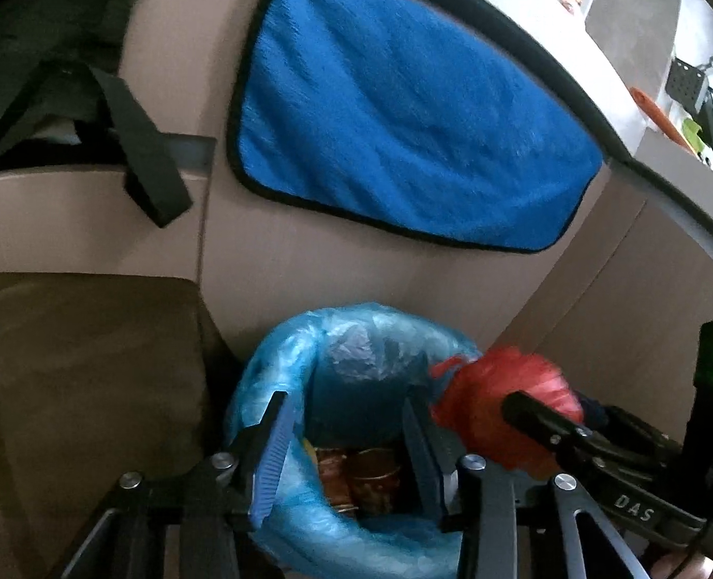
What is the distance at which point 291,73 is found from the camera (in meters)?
0.151

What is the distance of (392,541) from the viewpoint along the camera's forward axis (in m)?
0.141

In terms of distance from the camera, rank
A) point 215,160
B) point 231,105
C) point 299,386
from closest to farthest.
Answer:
point 231,105 → point 215,160 → point 299,386

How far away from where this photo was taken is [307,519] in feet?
0.450

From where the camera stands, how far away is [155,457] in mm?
130

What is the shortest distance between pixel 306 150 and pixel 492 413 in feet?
0.633

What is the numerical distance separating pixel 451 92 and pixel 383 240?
137mm

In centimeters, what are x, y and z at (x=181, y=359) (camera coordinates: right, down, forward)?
(-11.8, 4.5, 18.7)

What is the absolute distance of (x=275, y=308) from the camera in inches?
11.21

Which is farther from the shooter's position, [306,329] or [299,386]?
[306,329]

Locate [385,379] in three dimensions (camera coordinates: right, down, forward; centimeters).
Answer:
(2.6, 7.9, 27.2)

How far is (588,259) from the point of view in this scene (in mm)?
325

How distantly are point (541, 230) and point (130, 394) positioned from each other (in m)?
0.394

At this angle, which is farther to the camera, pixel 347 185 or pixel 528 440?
pixel 347 185

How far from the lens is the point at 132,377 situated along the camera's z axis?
158 mm

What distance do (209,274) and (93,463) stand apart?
172 millimetres

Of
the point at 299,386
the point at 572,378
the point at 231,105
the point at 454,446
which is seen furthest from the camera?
the point at 572,378

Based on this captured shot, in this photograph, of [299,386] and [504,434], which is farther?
[299,386]

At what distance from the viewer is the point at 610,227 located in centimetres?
29.6

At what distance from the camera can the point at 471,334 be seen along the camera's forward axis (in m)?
0.420

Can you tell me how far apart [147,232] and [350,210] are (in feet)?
0.508

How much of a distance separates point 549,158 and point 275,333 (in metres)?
0.288

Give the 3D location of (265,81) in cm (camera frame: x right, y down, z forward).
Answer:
(-5.1, -12.2, 15.0)
